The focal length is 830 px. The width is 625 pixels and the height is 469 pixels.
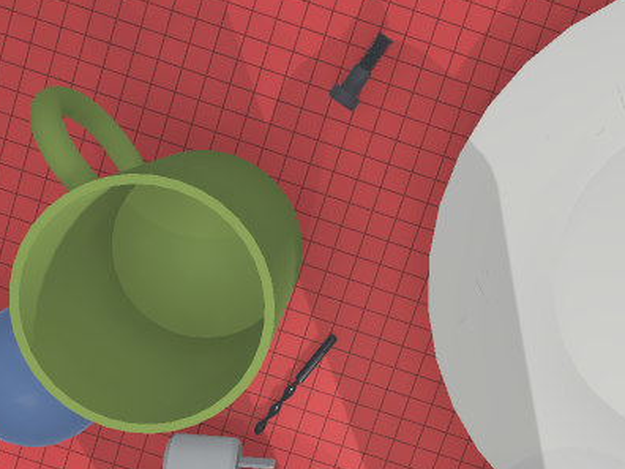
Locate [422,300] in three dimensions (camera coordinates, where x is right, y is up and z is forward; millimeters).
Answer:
(46, -28, 346)

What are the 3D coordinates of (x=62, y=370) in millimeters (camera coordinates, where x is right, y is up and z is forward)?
(-80, -43, 272)

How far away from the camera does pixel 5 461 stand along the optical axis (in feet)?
1.223

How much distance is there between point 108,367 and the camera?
29.5 centimetres

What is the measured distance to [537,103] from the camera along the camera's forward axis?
0.316 m

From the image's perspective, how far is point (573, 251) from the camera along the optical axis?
0.333m

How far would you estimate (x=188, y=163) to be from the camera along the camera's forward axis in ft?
0.946

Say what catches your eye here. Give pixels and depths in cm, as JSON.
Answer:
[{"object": "bolt", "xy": [360, 75], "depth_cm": 32.2}, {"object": "plate", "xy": [616, 250], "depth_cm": 33.2}, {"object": "mug", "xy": [149, 275], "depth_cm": 34.9}, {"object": "ball", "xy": [11, 390], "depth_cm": 30.5}]

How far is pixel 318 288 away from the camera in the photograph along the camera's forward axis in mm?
348

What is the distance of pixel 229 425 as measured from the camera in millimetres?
362

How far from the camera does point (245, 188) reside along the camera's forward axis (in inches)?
11.39
